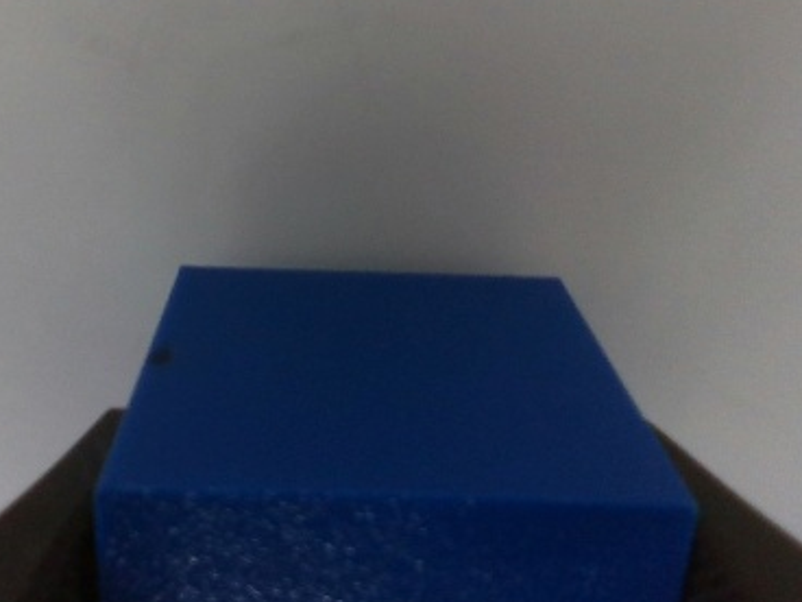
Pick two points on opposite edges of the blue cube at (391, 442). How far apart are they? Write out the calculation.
Physical span ≈ 5.4 cm
Opposite edges: (114, 442), (657, 442)
Span in the image = 657 − 114 = 543 px
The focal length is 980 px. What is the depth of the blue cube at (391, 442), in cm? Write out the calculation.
Distance from the camera = focal length × physical span ÷ span in the image = 980 × 5.4 ÷ 543 = 9.7 cm
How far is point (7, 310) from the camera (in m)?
0.15
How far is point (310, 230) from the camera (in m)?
0.14
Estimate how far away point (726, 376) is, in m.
0.15
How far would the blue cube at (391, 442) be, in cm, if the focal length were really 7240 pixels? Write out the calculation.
Distance from the camera = focal length × physical span ÷ span in the image = 7240 × 5.4 ÷ 543 = 72.0 cm
